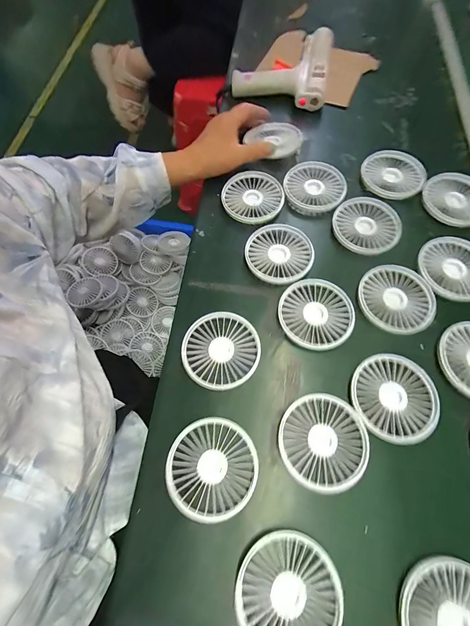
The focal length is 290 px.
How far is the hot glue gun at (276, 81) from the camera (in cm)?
53.4
